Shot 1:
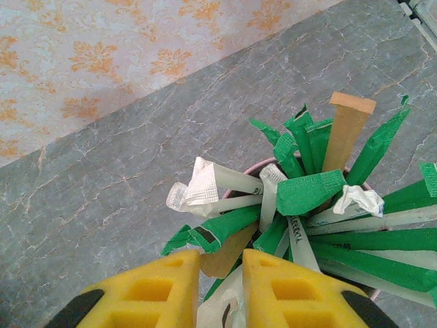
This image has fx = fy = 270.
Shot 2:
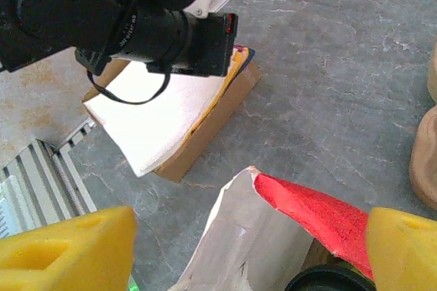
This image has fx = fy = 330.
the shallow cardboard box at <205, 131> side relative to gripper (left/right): left
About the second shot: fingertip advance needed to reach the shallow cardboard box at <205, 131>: 325 millimetres
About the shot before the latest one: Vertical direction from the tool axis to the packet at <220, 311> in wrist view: down
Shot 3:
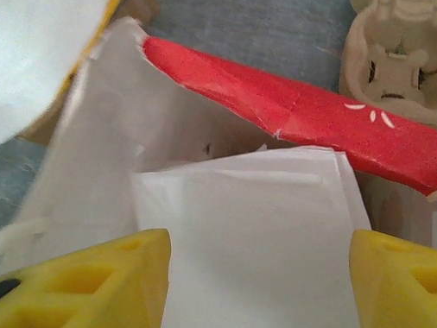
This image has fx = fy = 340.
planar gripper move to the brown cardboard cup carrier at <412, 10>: right by 132 millimetres, up by 30 millimetres
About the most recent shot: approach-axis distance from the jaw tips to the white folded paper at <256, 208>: 26 millimetres
